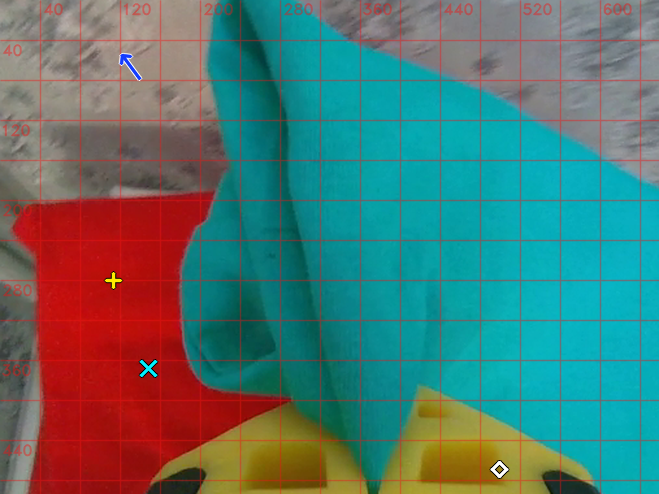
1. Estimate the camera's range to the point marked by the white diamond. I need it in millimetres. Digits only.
63
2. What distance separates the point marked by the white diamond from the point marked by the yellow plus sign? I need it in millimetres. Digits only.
205
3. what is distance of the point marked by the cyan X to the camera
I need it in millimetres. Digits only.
233
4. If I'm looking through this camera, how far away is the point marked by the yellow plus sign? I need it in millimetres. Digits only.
232
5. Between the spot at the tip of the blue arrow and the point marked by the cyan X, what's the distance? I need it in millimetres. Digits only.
134
